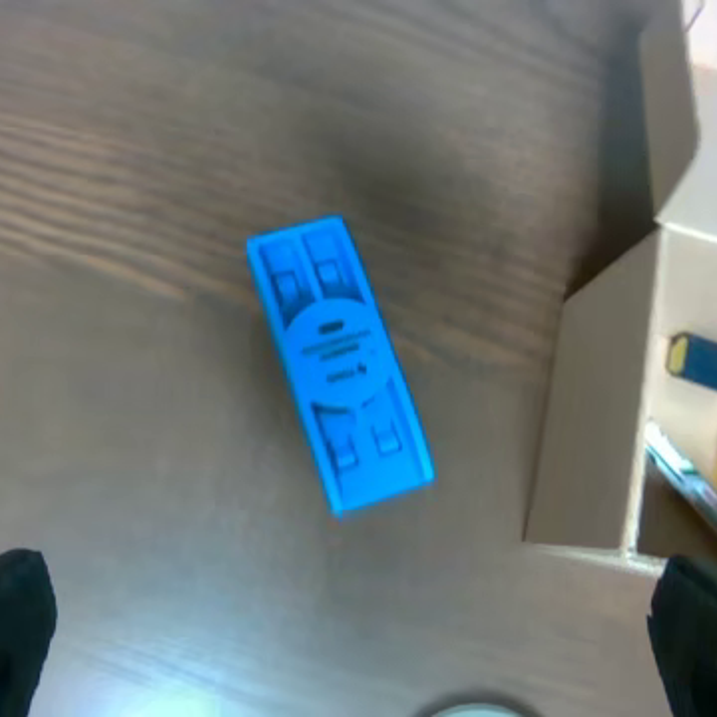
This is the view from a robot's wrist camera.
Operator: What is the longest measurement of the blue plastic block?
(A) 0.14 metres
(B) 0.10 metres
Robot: A
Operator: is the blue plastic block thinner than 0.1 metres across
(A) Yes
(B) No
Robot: A
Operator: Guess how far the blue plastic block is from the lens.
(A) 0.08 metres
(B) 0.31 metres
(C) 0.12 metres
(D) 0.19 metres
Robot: B
